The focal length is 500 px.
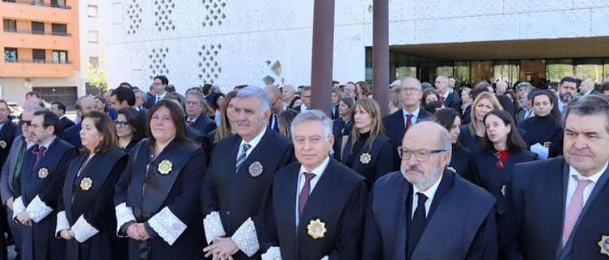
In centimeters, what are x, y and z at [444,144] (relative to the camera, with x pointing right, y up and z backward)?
(75, -8, -269)

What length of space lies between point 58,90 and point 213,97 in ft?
143

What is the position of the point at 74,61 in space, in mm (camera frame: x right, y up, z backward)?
(-21839, 6492, -46652)

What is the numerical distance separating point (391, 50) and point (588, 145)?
15.7 m

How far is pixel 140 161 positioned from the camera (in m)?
4.04

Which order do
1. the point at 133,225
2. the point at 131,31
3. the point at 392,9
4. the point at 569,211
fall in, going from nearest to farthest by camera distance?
the point at 569,211
the point at 133,225
the point at 392,9
the point at 131,31

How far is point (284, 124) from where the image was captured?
5350mm

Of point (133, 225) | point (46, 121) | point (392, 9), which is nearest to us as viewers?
point (133, 225)

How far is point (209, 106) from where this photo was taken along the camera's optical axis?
28.2 feet

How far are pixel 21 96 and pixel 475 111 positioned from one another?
1851 inches

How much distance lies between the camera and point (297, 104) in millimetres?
9863

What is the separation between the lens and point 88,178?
4.10 meters

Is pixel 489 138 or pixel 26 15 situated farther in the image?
pixel 26 15

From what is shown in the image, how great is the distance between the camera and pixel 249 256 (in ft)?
11.6

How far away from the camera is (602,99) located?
2566 mm

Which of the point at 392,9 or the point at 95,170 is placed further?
the point at 392,9

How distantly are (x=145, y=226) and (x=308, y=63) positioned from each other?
14.7 metres

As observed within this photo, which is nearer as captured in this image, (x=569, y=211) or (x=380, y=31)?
(x=569, y=211)

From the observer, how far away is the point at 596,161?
2.50 m

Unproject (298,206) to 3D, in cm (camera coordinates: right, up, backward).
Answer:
(-4, -48, -317)

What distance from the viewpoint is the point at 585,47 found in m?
17.4

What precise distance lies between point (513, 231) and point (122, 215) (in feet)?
9.26

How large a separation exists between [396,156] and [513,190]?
2.44 m
